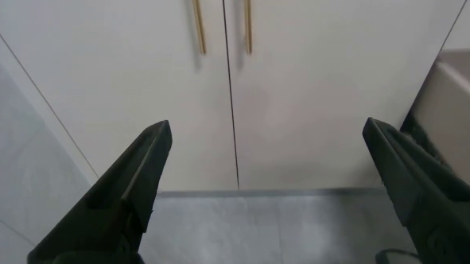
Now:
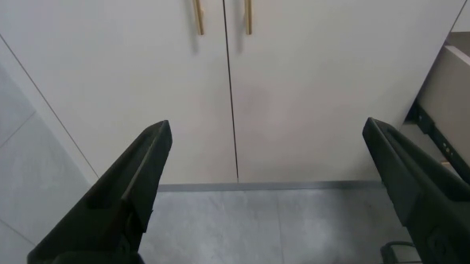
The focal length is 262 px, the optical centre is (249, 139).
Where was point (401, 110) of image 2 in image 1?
[396, 120]
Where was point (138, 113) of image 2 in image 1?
[143, 124]
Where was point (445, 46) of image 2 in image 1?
[437, 62]
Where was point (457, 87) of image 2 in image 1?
[448, 102]
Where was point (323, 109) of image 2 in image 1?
[320, 120]
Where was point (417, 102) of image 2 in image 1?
[411, 114]
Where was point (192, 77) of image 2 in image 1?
[194, 91]
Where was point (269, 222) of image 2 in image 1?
[268, 227]
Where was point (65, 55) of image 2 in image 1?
[74, 71]
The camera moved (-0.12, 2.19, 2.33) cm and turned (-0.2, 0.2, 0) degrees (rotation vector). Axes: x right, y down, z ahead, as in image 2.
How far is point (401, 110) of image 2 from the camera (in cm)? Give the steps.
Same point in image 1: (396, 120)
Lens distortion: small
With the camera's turn undone = (396, 120) rotated by (0.2, -0.2, 0) degrees = (395, 119)
Shift in y = 119 - 110 = 9 px, too small to triangulate
Estimated depth ≈ 59.7 cm
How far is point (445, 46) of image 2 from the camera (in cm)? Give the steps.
Same point in image 1: (437, 62)
Lens distortion: small
With the camera's turn undone = (437, 62) rotated by (0.2, -0.2, 0) degrees = (436, 61)
Shift in y = 61 - 46 = 15 px
Pixels from centre = 61 - 139 = -78 px
Depth = (focal length · move down - pixels from centre · move ahead) / shift = (262 · 2.19 - (-78) · 2.33) / 15 = (573.78 - (-181.74)) / 15 = 755.52 / 15 = 50.4 cm
